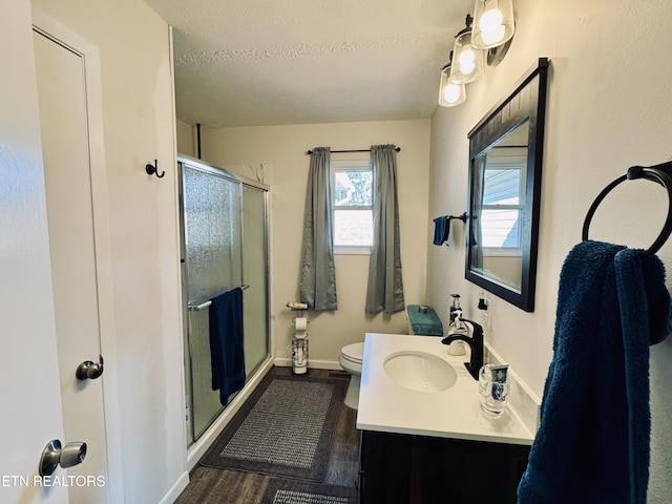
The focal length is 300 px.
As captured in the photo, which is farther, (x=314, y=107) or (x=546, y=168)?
(x=314, y=107)

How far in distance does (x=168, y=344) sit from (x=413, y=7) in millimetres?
1975

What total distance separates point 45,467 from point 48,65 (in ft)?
3.73

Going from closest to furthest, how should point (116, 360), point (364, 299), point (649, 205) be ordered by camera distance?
point (649, 205), point (116, 360), point (364, 299)

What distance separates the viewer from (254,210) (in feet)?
8.79

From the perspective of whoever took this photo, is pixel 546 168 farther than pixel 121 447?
No

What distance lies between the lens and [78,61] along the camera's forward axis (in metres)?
1.03

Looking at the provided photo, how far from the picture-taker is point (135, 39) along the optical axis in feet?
4.19

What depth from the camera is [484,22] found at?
0.99 meters

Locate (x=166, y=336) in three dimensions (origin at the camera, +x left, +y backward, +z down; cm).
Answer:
(84, -147, 42)

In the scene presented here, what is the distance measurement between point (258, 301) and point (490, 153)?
2.23 metres

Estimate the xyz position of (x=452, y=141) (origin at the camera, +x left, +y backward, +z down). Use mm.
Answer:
(-764, -1952, -729)

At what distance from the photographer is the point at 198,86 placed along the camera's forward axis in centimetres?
208

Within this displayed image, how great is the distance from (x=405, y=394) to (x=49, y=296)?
1072 mm

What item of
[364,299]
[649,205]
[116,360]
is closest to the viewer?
[649,205]

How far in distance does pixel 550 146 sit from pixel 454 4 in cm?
91

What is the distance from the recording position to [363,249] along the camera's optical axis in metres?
2.87

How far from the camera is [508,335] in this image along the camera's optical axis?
113 cm

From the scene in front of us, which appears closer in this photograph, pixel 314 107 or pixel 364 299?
pixel 314 107

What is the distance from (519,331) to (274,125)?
2.65 metres

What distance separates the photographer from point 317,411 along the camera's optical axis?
7.58 feet

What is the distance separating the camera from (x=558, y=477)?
1.67 feet

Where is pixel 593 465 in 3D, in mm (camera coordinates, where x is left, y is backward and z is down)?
(-429, -493, 355)
